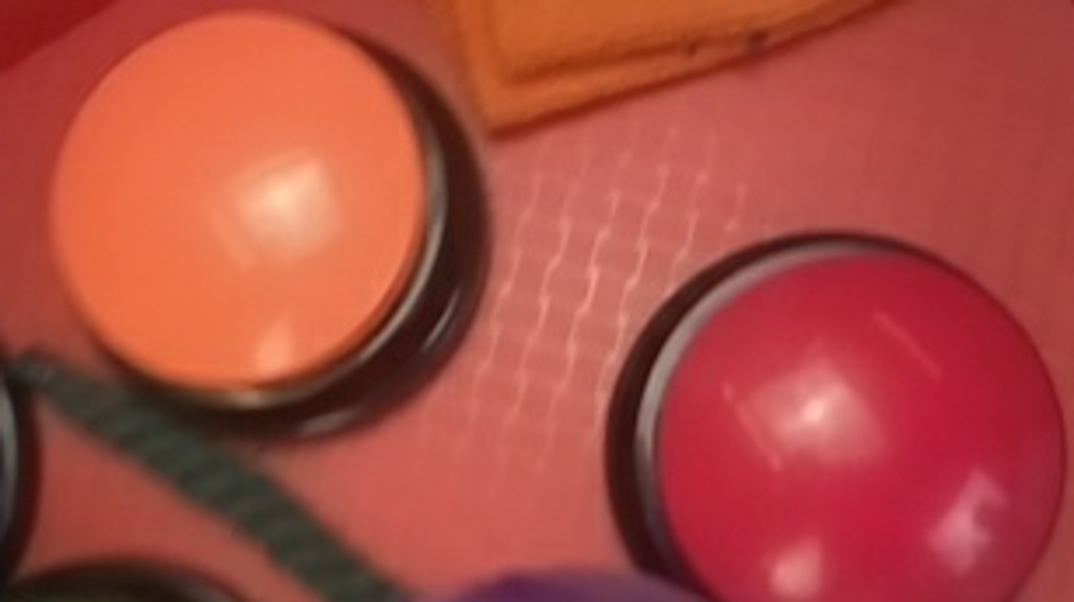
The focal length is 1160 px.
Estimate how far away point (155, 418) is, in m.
0.249
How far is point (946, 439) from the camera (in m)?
0.207
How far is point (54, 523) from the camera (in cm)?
25.0
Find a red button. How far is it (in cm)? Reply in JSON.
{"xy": [851, 435], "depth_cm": 20.7}
